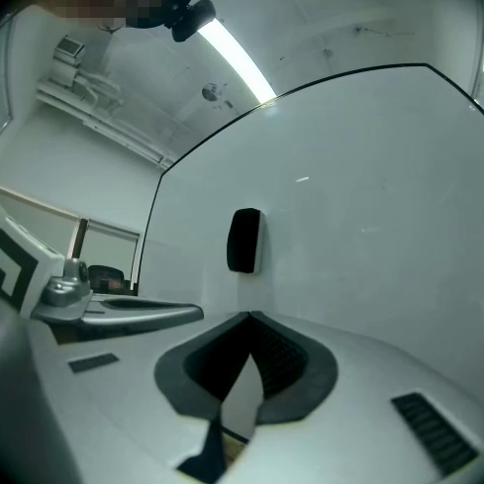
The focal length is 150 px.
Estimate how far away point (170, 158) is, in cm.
187.4
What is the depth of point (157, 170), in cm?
216.6
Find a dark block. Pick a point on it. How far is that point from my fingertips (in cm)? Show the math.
Where the fingertips would meet: pixel (237, 308), depth ~ 10.7 cm
Dark block: pixel (242, 241), depth ~ 24.6 cm
Ahead = object depth - fingertip depth = 24.6 - 10.7 = 13.9 cm
Right of the fingertips ~ 0.0 cm
Down from the fingertips ~ -4.8 cm
Distance = sqrt(ahead**2 + right**2 + down**2) = sqrt(13.9**2 + 0.0**2 + (-4.8)**2) = 14.7 cm
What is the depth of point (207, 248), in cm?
33.6
